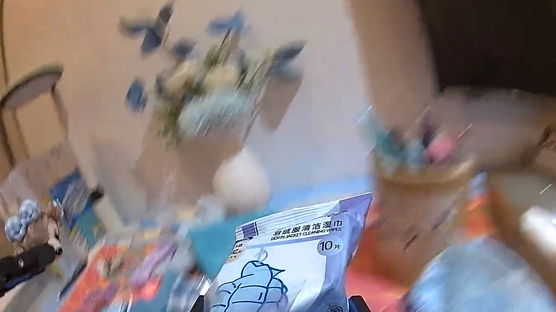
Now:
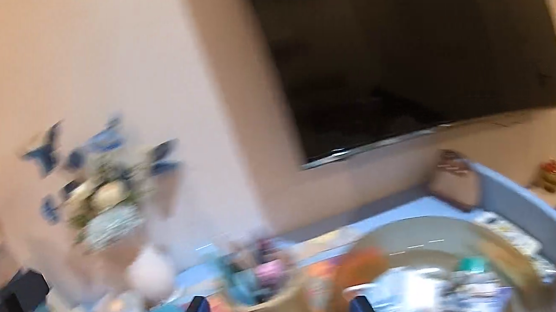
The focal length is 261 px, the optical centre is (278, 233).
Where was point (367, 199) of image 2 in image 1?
[474, 158]
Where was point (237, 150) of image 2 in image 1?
[362, 71]
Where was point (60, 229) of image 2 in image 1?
[137, 128]
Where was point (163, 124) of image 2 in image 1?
[289, 29]
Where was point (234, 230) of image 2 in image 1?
[342, 156]
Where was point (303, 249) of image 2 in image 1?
hidden
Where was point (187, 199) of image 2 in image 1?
[299, 110]
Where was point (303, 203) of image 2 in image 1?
hidden
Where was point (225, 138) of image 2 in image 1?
[352, 56]
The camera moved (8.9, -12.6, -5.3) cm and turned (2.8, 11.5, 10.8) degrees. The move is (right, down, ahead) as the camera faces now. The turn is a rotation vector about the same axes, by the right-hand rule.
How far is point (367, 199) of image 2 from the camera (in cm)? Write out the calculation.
Same point in image 1: (474, 158)
Lens distortion: too large to triangulate
Depth ≈ 54.9 cm
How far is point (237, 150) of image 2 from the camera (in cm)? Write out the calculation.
Same point in image 1: (362, 71)
Lens distortion: too large to triangulate
Depth ≈ 45.2 cm
